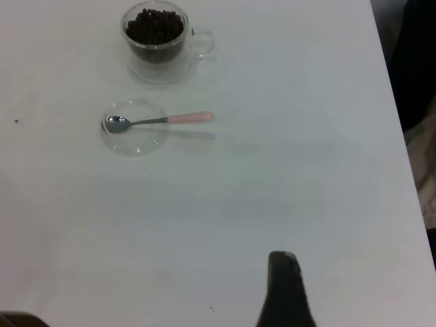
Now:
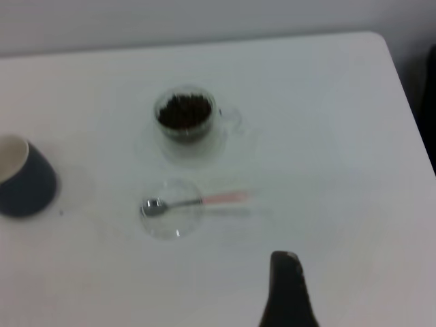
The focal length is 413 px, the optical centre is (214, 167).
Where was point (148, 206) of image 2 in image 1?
[110, 121]
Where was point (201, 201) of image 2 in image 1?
[165, 120]
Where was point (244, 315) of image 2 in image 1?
[198, 231]
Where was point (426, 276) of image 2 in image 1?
[376, 208]
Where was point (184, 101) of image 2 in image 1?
[155, 15]
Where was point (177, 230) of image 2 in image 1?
[138, 148]
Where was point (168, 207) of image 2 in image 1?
[131, 125]
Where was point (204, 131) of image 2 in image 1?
[174, 49]
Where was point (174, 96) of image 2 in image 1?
[144, 10]
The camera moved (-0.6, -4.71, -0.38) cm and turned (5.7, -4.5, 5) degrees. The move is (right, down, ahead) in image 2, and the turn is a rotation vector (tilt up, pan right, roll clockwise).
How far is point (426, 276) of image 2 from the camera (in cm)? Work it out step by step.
In image 1: (376, 208)
Lens distortion: small
Without the rotation = (376, 208) rotated by (-5.7, 4.5, -5) degrees = (422, 236)
Parallax in y = 236 - 276 = -40 px
Pixels from centre = 236 - 167 = 69 px
Depth = (focal length * move down - pixels from centre * move ahead) / parallax = (413 * (-4.71) - 69 * (-0.38)) / (-40) = (-1945.23 - (-26.22)) / (-40) = -1919.01 / (-40) = 48.0 cm
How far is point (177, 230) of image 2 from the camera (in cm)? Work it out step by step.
In image 1: (138, 148)
Lens distortion: small
Without the rotation = (138, 148) rotated by (-5.7, 4.5, -5) degrees = (171, 194)
Parallax in y = 194 - 230 = -36 px
Pixels from centre = 194 - 167 = 27 px
Depth = (focal length * move down - pixels from centre * move ahead) / parallax = (413 * (-4.71) - 27 * (-0.38)) / (-36) = (-1945.23 - (-10.26)) / (-36) = -1934.97 / (-36) = 53.7 cm
